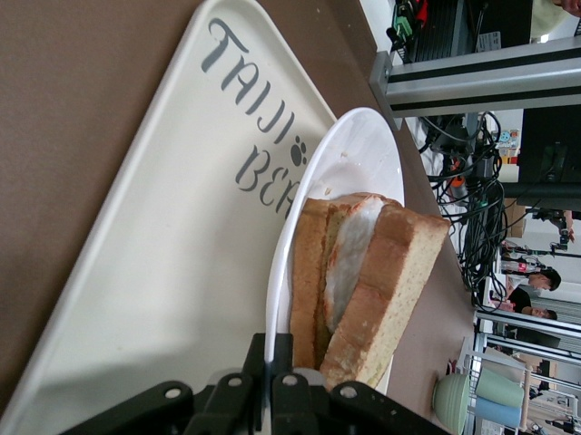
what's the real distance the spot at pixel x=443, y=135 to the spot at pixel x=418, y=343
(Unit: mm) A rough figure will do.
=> approximately 334 mm
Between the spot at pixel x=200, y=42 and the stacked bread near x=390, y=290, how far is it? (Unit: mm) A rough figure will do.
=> approximately 139 mm
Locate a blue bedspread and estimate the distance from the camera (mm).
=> I can't tell, because I don't see any blue bedspread.
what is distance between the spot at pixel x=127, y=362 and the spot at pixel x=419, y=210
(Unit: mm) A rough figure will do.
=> approximately 453 mm
